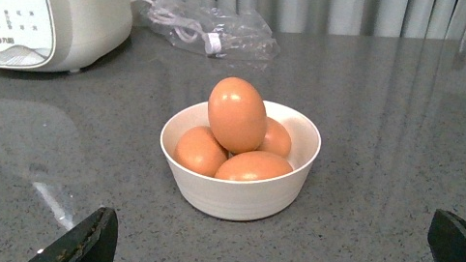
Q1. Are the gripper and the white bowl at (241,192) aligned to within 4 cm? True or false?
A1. False

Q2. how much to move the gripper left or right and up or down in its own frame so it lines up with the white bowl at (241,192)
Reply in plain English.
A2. The sideways and vertical offset from the gripper's axis to the white bowl at (241,192) is 0.005 m to the left and 0.085 m down.

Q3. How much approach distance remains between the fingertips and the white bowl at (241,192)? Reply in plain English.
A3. The fingertips would draw level with the white bowl at (241,192) after a forward move of 0.118 m.

